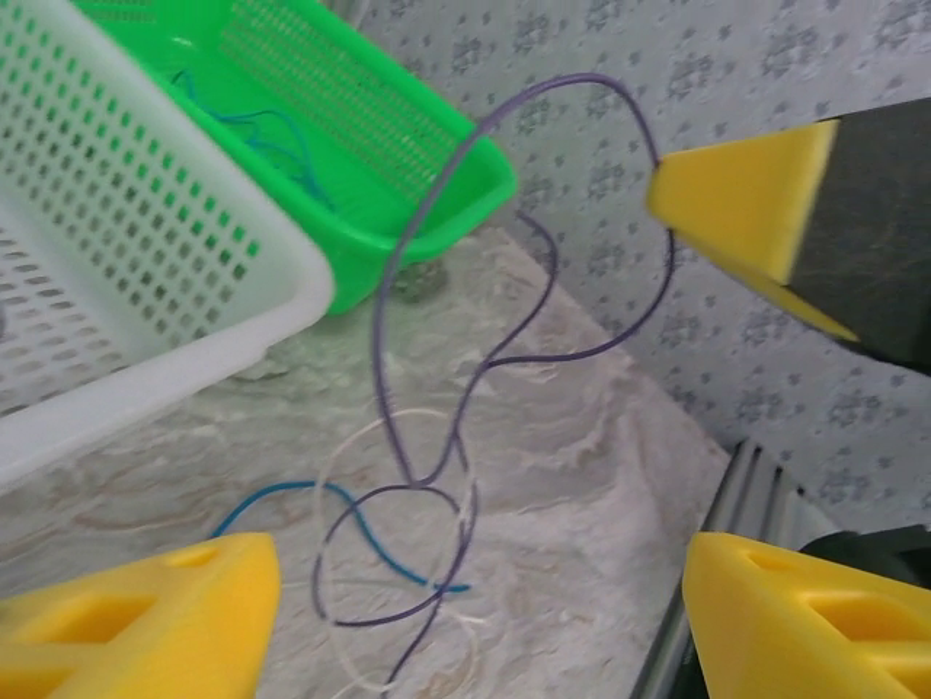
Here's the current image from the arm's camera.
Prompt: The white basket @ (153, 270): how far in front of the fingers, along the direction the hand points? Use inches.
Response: Approx. 8.0 in

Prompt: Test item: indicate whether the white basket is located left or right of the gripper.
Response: Left

